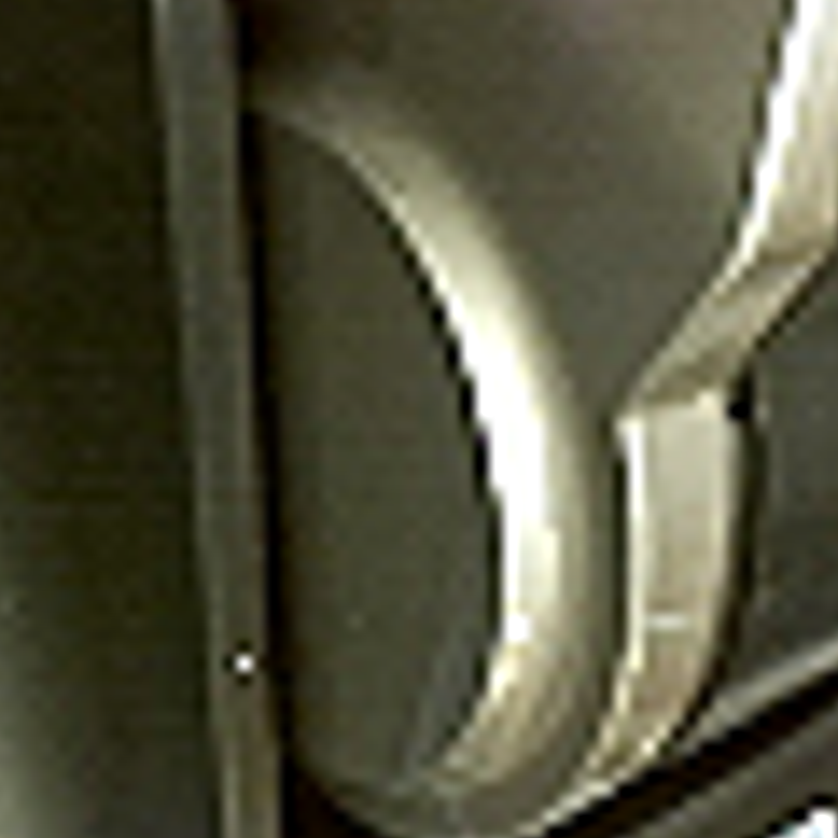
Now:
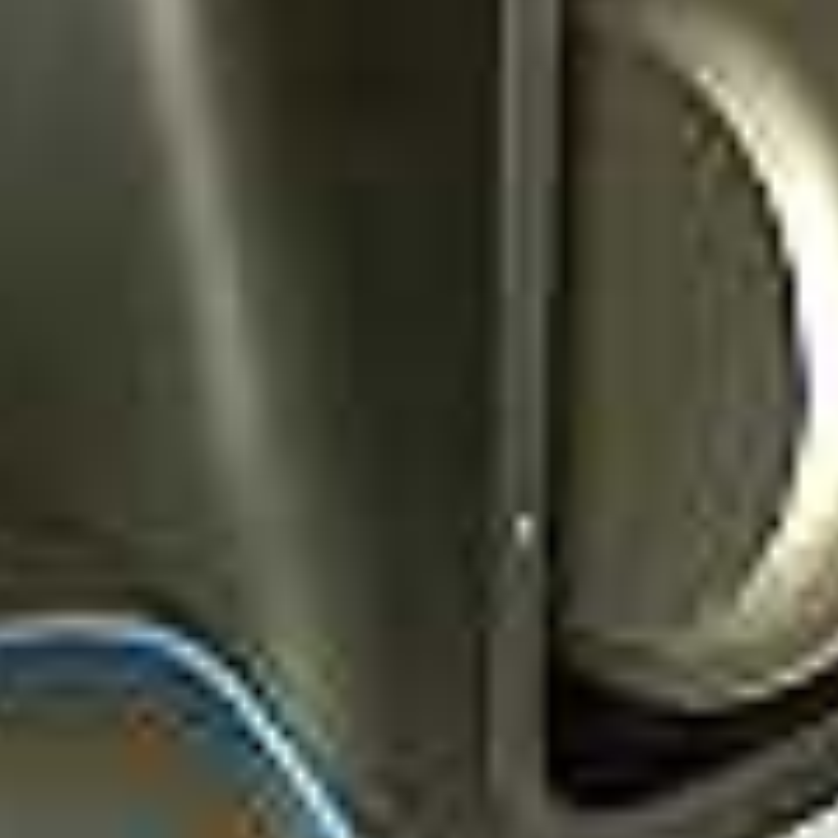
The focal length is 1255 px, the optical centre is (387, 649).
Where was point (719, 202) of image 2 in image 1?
[405, 326]
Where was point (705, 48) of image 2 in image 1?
[382, 155]
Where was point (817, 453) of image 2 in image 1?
[517, 603]
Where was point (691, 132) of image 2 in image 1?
[373, 242]
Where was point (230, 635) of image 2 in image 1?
out of view
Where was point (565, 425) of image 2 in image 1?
[287, 551]
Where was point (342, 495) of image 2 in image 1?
[51, 623]
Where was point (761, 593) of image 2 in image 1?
[480, 746]
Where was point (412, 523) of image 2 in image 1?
[126, 655]
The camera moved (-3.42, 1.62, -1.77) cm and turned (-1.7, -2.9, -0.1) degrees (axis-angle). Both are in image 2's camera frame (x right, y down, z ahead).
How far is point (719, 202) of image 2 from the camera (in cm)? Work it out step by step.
Match in image 1: (405, 326)
Lens distortion: small
With the camera's turn undone = (405, 326) rotated by (1.7, 2.9, 0.1) degrees = (470, 285)
Disparity in x = 470 - 719 = -249 px
Pixels from centre = 470 - 387 = 83 px
Depth = (focal length * move right - pixels from centre * move ahead) / disparity = (1255 * (-3.42) - 83 * (-1.77)) / (-249) = (-4292.1 - (-146.91)) / (-249) = -4145.19 / (-249) = 16.6 cm
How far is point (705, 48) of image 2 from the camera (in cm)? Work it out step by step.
Match in image 1: (382, 155)
Lens distortion: small
With the camera's turn undone = (382, 155) rotated by (1.7, 2.9, 0.1) degrees = (447, 111)
Disparity in x = 447 - 705 = -258 px
Pixels from centre = 447 - 387 = 60 px
Depth = (focal length * move right - pixels from centre * move ahead) / disparity = (1255 * (-3.42) - 60 * (-1.77)) / (-258) = (-4292.1 - (-106.2)) / (-258) = -4185.9 / (-258) = 16.2 cm
